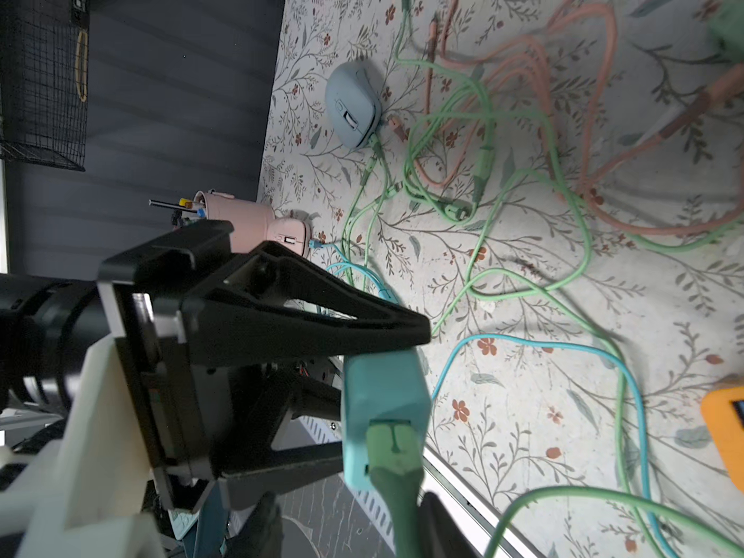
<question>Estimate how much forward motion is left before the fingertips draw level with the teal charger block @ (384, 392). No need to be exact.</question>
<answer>Approx. 0.02m.</answer>
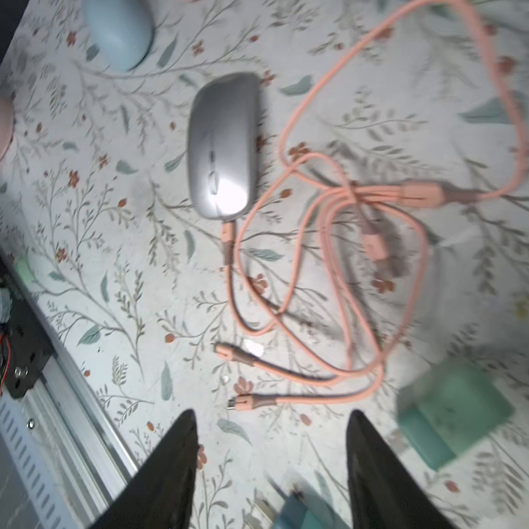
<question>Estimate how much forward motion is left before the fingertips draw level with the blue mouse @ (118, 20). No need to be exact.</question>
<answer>Approx. 0.27m.</answer>
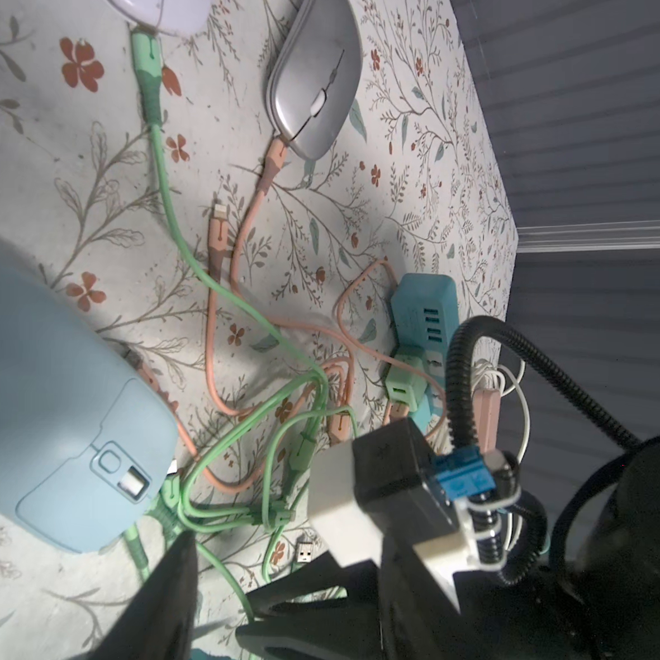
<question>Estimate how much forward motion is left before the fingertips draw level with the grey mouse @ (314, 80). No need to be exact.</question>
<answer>Approx. 0.19m.</answer>
